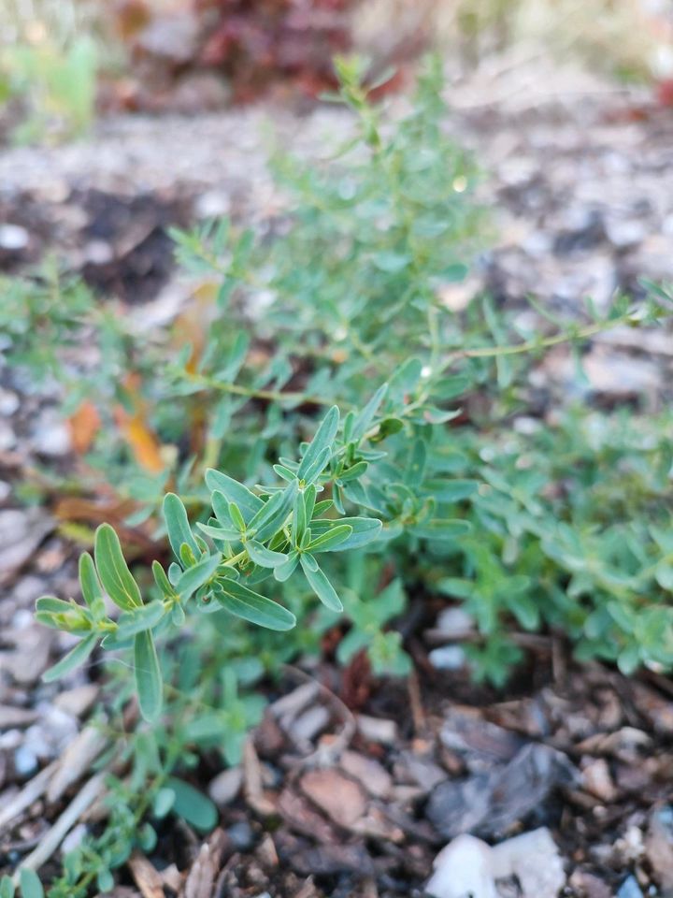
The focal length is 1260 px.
Which is closer to the camera if you compare the wood chip at pixel (64, 823) and the narrow pointed leaf at pixel (115, 570)?

the narrow pointed leaf

Tell me the distance from the camera to point (544, 748).

342 mm

Find the distance between point (423, 759) and the camera.

346 mm

How far away does point (551, 578) sit from the point where this was shot?

361 mm

Could you work out the distance between the wood chip at pixel (64, 823) and the narrow pointed leaf at pixel (115, 570)?

108 mm

Where along the depth axis is point (486, 765), counting from the camera?

342 mm

How far apart are point (423, 759) and point (544, 748) in real space, point to point?

33 mm

